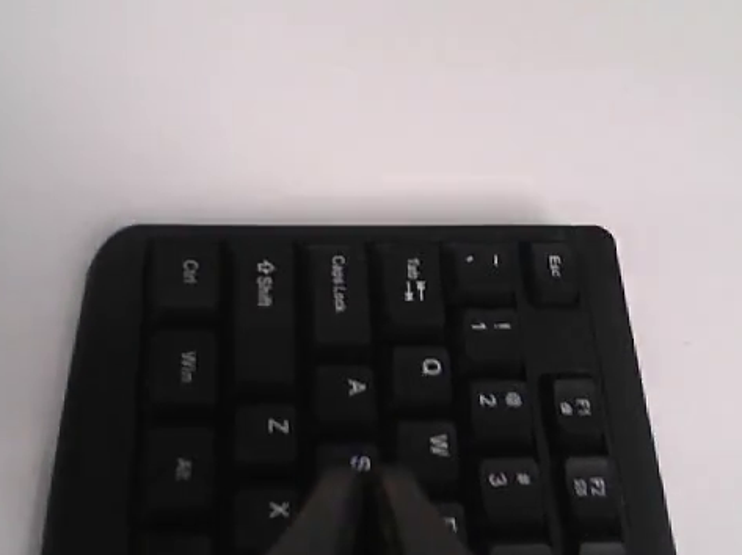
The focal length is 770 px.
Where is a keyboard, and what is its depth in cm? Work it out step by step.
Pixel: (248, 359)
Endpoints: (53, 475), (654, 456)
Apparent size = √((654 − 53)² + (475 − 456)²) = 601 px
Actual size ≈ 14.2 cm
Depth = focal length × actual size ÷ apparent size = 770 × 14.2 ÷ 601 = 18.2 cm
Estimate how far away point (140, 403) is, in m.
0.18
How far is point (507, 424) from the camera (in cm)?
18.5
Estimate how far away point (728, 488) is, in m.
0.21
